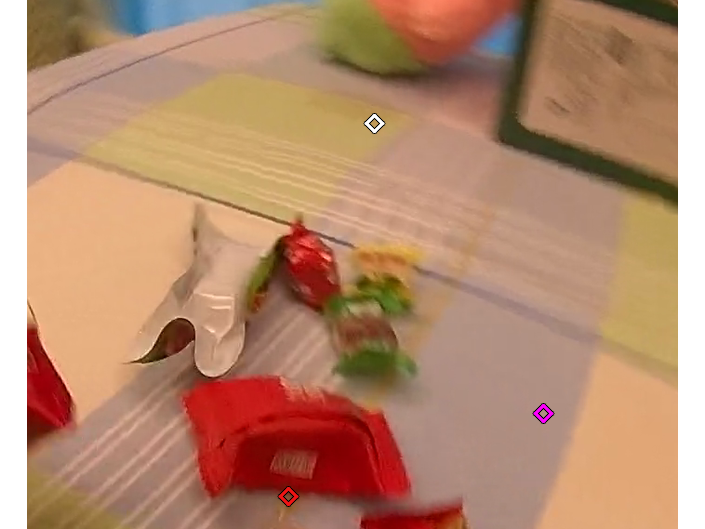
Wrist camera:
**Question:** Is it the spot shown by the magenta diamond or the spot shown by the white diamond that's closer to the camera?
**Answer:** The spot shown by the magenta diamond is closest.

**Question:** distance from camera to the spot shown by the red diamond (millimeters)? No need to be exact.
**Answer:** Approximately 203 mm.

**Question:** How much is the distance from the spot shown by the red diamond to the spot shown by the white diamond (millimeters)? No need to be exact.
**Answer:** Straight line: 303 mm.

